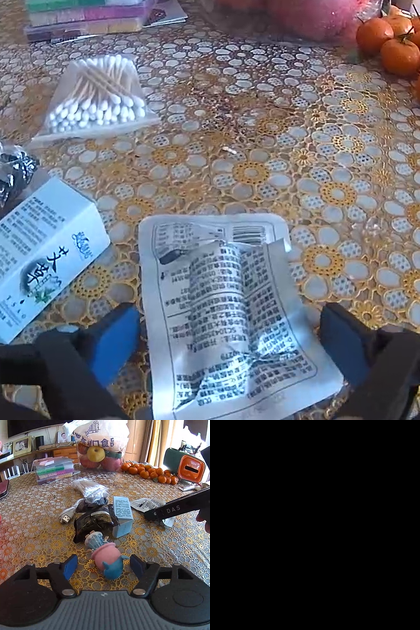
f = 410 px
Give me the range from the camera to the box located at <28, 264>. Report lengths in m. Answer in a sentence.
The box located at <28, 264> lies at roughly 0.152 m from the camera.
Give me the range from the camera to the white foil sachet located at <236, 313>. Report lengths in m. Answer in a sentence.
The white foil sachet located at <236, 313> lies at roughly 0.149 m from the camera.
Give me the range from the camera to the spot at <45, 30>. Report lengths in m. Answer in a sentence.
The spot at <45, 30> lies at roughly 0.361 m from the camera.
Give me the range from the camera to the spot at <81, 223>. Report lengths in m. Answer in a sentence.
The spot at <81, 223> lies at roughly 0.169 m from the camera.
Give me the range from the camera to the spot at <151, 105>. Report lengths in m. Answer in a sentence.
The spot at <151, 105> lies at roughly 0.276 m from the camera.
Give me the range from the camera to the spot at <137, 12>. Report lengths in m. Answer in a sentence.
The spot at <137, 12> lies at roughly 0.350 m from the camera.
